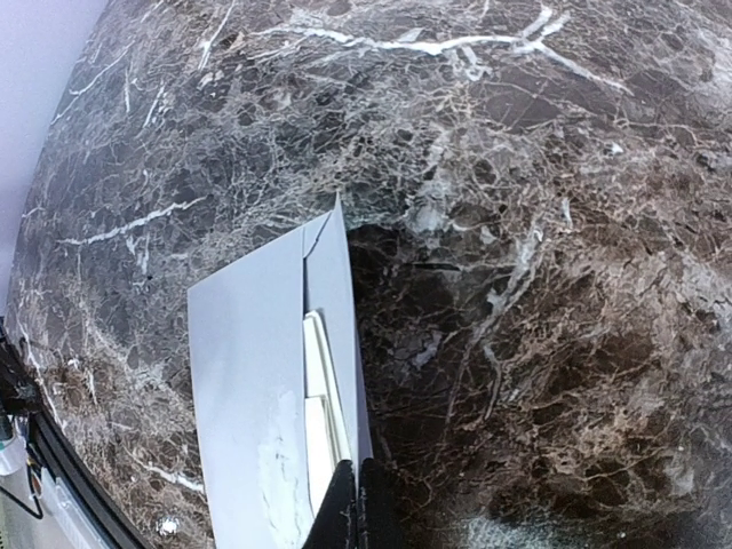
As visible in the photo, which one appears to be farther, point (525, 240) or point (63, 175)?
point (63, 175)

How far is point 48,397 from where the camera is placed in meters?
0.319

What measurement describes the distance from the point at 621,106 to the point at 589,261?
0.205 ft

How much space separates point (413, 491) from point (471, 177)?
12.1 centimetres

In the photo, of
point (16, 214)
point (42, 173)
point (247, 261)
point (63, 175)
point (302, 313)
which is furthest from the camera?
point (16, 214)

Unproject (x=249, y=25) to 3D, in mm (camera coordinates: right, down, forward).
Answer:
(-74, -176, 231)

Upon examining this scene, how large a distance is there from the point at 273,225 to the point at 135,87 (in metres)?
0.265

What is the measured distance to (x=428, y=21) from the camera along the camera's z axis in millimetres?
161

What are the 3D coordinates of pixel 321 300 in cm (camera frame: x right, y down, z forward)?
(-1.4, 1.0, 15.9)

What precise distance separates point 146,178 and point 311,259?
6.95 inches

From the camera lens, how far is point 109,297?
0.262 m

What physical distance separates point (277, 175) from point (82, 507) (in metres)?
0.350

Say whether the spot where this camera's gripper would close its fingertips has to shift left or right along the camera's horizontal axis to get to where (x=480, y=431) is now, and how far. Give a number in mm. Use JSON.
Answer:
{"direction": "right", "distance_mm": 44}

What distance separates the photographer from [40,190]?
434 mm

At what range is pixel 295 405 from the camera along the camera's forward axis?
0.157 meters

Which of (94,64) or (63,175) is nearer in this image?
(63,175)

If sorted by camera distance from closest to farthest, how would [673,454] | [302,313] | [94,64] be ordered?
[673,454], [302,313], [94,64]

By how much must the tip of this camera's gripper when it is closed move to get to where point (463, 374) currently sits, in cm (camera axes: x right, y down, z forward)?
(3.8, -1.7, 3.9)

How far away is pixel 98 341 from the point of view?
0.263m

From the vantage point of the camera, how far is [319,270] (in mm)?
163

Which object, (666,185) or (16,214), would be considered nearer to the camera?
(666,185)

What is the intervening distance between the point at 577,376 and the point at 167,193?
0.251 metres

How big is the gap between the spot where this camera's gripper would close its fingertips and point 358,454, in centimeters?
4.3

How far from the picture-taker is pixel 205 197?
216mm

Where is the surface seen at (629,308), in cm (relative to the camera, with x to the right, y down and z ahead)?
(9.0, 1.1, 10.7)

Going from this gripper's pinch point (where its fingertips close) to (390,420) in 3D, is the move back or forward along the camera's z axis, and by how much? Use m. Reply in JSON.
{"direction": "forward", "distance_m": 0.049}

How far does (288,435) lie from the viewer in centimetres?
15.6
